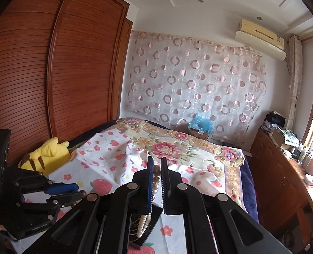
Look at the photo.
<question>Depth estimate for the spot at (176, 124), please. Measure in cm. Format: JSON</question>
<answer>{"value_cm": 215.7}</answer>
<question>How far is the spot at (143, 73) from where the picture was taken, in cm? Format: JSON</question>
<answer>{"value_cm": 205.3}</answer>
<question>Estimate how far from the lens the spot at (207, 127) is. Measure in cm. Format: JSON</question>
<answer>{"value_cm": 189.4}</answer>
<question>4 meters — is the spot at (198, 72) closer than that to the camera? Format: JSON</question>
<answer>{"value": true}</answer>
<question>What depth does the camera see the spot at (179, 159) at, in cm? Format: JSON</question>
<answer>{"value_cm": 104.1}</answer>
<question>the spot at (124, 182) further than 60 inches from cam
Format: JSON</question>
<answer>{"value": false}</answer>
